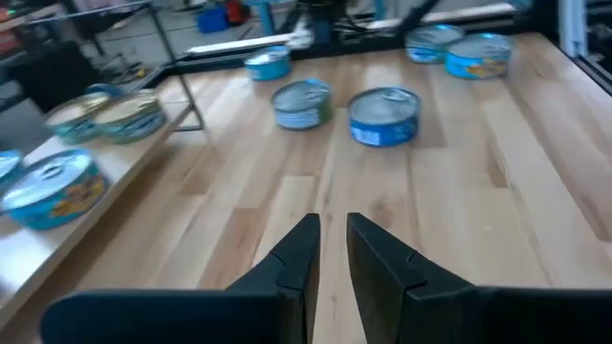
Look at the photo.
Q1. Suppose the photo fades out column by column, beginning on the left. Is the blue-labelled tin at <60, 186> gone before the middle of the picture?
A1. Yes.

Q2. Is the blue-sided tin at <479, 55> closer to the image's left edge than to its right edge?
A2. No.

